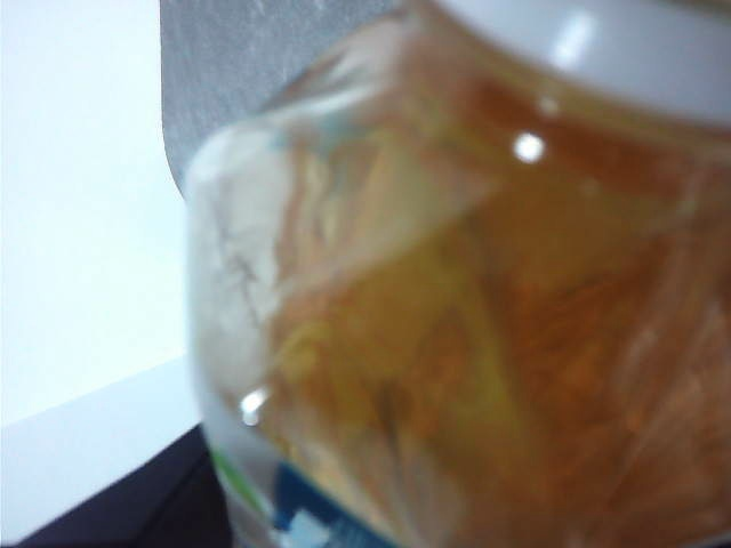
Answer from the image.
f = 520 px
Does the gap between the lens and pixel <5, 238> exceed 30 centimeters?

Yes

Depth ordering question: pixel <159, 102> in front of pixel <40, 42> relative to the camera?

No

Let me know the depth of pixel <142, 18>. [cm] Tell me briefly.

The z-distance from the camera to pixel <142, 18> is 55.1 centimeters.

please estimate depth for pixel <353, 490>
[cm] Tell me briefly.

In this image, the depth of pixel <353, 490> is roughly 16.2 centimeters.

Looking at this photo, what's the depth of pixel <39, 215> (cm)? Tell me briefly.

Pixel <39, 215> sits 63.4 centimeters from the camera.

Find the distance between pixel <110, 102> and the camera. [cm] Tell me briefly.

Relative to the camera, pixel <110, 102> sits at a depth of 59.6 centimeters.

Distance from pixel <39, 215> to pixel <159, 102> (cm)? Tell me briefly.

The estimated distance from pixel <39, 215> to pixel <159, 102> is 20.1 centimeters.

